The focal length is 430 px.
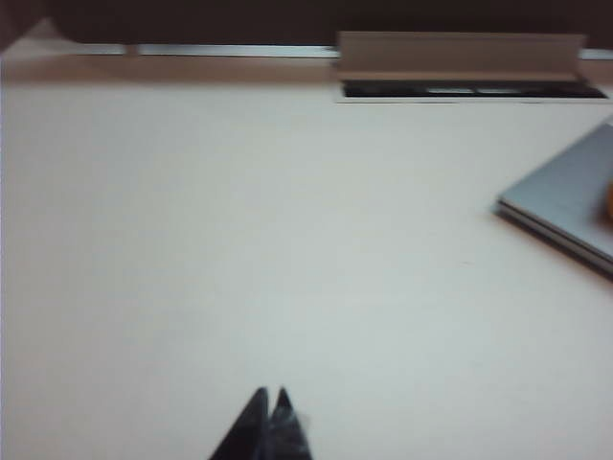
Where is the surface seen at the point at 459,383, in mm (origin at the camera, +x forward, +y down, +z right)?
(285, 100, 94)

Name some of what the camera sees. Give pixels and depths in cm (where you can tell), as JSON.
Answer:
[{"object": "rag", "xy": [611, 203]}, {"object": "laptop", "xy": [566, 195], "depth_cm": 40.6}]

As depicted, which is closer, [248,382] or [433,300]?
[248,382]

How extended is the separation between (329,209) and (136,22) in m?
0.47

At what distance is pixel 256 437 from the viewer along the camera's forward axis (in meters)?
0.08

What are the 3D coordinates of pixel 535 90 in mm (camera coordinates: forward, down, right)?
(627, -202, 317)

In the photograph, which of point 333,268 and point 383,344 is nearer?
point 383,344

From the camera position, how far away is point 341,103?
583 millimetres

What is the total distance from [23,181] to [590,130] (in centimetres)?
64.7

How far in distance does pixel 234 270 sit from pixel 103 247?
11.6cm

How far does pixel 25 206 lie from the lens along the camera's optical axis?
0.41 meters

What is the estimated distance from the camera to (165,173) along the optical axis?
455 millimetres

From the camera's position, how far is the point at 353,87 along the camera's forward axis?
2.051 ft

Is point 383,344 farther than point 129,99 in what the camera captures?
No

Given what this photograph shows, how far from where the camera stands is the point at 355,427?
10.30 inches

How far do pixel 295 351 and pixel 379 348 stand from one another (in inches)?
2.31

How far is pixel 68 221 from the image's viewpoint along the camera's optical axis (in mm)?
395

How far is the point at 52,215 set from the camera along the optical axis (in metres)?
0.40
